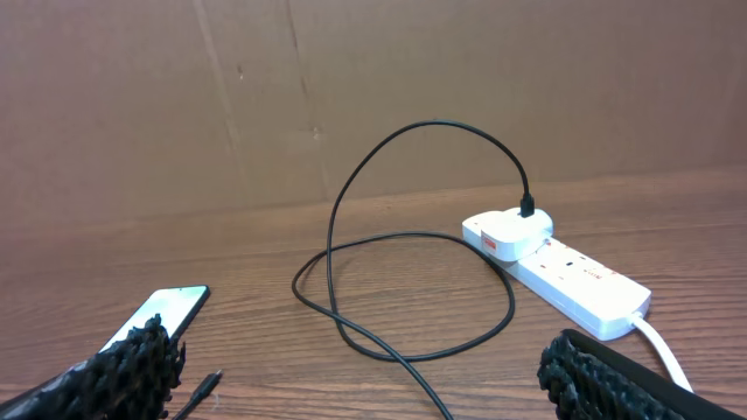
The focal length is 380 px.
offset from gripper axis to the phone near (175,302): 22.6 centimetres to the left, 20.8 centimetres down
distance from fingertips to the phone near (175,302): 41.4 centimetres
